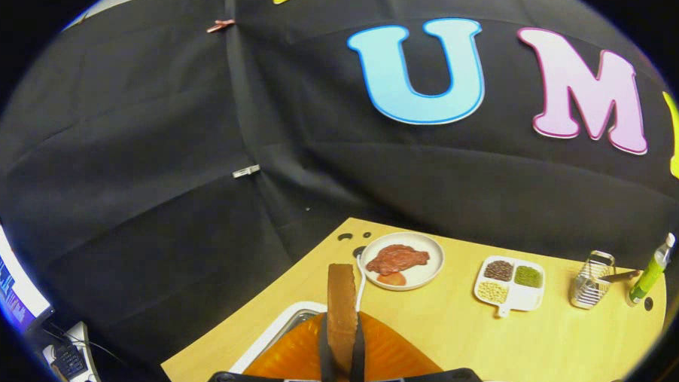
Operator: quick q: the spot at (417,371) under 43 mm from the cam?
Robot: no
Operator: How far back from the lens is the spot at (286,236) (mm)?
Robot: 1041 mm
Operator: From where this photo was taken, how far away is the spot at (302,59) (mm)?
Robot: 698 mm
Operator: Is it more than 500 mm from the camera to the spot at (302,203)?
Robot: yes
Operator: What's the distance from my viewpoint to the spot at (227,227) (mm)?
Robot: 862 mm
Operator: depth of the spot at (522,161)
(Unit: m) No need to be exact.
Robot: 0.48 m
